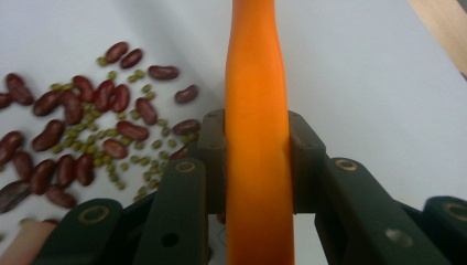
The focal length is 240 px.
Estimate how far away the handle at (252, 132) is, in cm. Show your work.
Real size ≈ 2.1 cm
Edge pixels: (226, 133), (288, 131)
Size in the image = √((288 - 226)² + (133 - 131)²) = 62 px
Distance from the camera = focal length × real size / size in the image = 240 × 2.1 / 62 = 8.1 cm
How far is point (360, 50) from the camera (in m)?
0.185
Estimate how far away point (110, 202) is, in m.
0.062
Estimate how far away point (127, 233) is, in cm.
6.2
